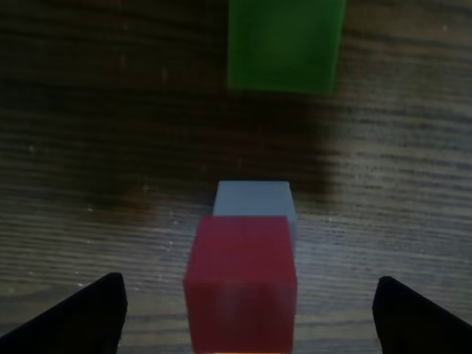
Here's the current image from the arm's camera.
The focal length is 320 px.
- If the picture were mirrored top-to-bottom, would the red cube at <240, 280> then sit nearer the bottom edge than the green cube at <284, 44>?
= no
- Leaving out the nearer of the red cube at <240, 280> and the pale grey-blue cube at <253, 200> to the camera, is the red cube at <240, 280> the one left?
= no
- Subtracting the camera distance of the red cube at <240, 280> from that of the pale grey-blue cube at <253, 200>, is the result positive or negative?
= positive
